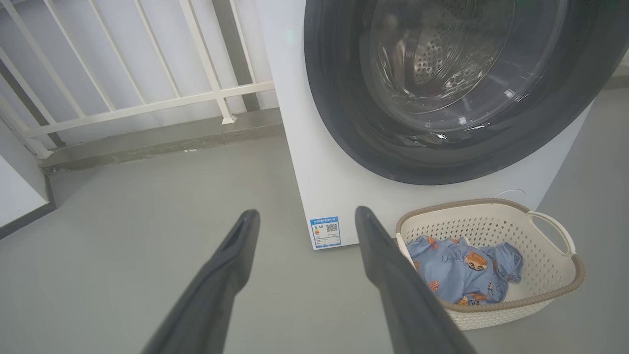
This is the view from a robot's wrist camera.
What distance separates the spot at pixel column 108, row 94 from the camera?
Answer:
107.4 centimeters
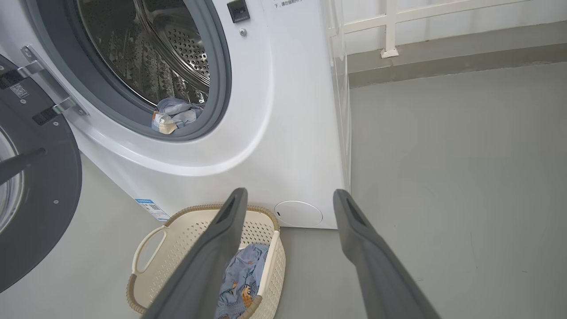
What distance separates the spot at pixel column 516, row 69 from the camera?
Answer:
74.6 centimeters
